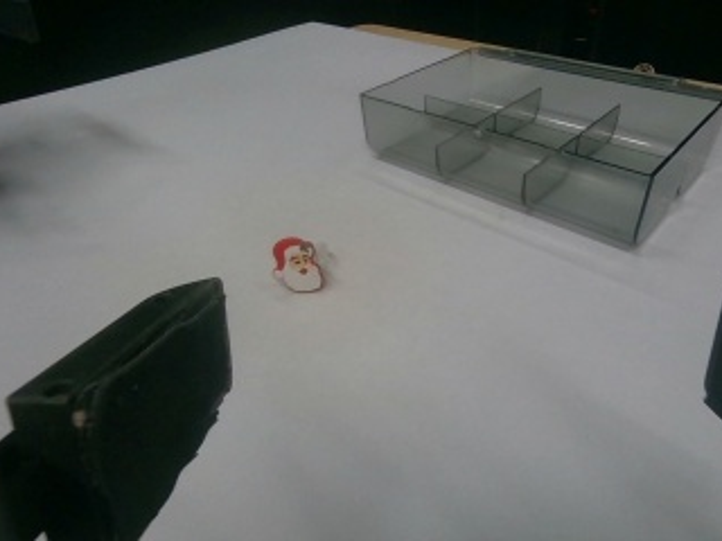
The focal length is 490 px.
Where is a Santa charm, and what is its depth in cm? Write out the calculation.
Position in the image: (298, 276)
Endpoints: (298, 237), (298, 291)
Apparent size = 291 - 237 = 54 px
Actual size ≈ 2.5 cm
Distance = focal length * actual size / apparent size = 490 * 2.5 / 54 = 22.7 cm
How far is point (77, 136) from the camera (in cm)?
39.0
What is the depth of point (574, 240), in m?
0.254
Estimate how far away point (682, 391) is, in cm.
17.9
